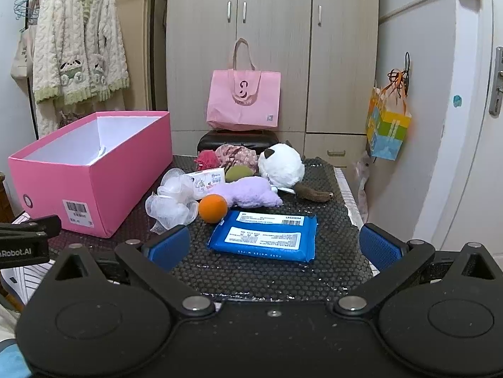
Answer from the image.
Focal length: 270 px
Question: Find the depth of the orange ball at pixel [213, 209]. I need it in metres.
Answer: About 0.347 m.

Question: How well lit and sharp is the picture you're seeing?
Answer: The scene is evenly and fairly brightly lit, and most things are reasonably clear, though small print is hard to read.

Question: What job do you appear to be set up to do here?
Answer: It looks like I'm set up to pick up the pile of assorted items, perhaps to put them in the open box.

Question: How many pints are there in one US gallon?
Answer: 8 pints

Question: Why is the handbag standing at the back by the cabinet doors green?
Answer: It isn't green; the bag in front of the cabinet doors is pink.

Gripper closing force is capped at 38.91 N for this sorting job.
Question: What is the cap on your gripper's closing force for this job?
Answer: 38.91 N

